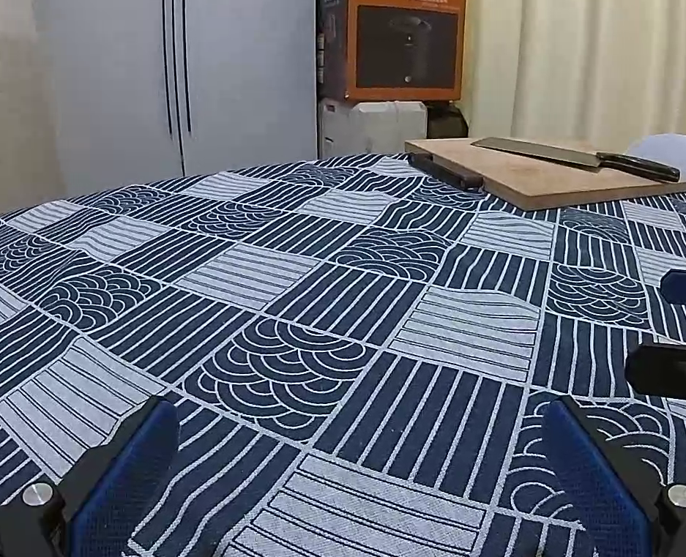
Operator: Distance between the point at (245, 271) and the point at (0, 272) please
Give it in centimetres. Number only.
Robot: 22.4
Operator: Do you see a wooden cutting board anywhere?
Robot: Yes.
Operator: Locate an orange box and estimate the distance from the camera (centimetres).
Robot: (404, 25), 125.3 cm
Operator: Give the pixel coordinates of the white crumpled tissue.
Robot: No white crumpled tissue in view.
